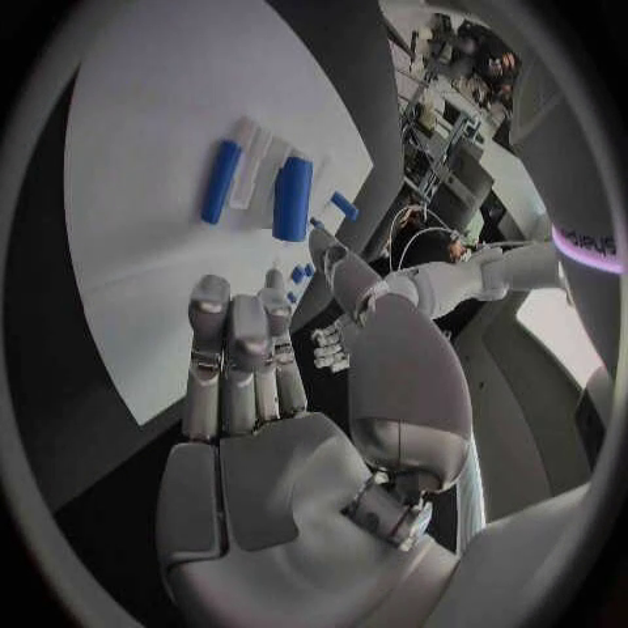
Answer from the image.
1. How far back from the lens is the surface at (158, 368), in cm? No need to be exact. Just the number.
15
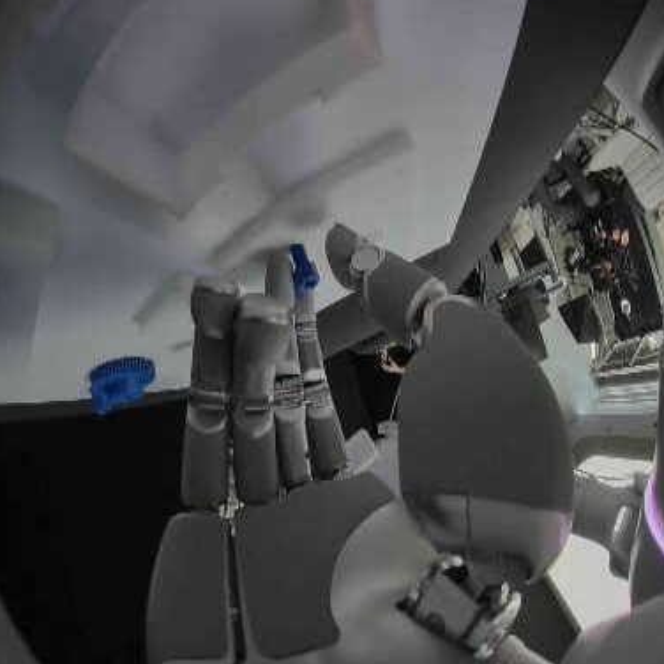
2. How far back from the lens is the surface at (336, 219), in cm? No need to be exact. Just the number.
12
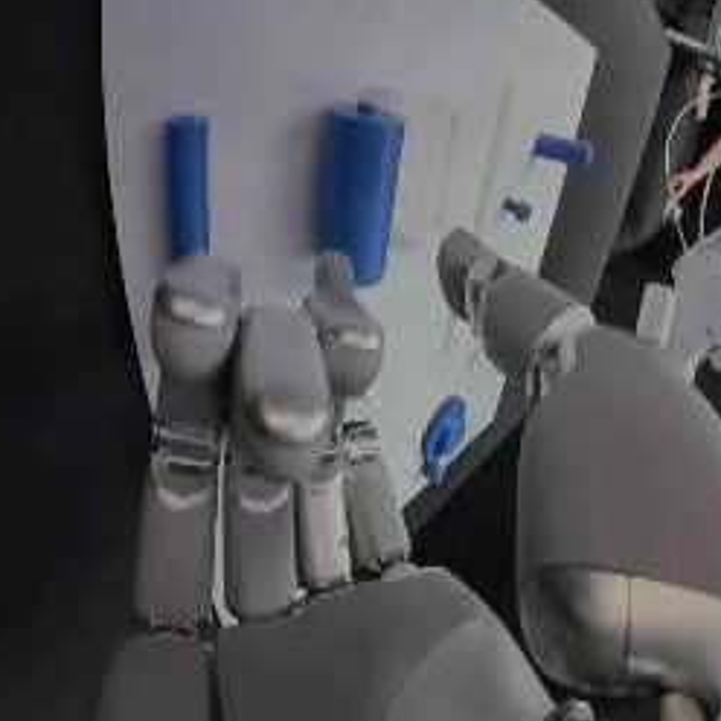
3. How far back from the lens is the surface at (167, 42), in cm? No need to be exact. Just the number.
10
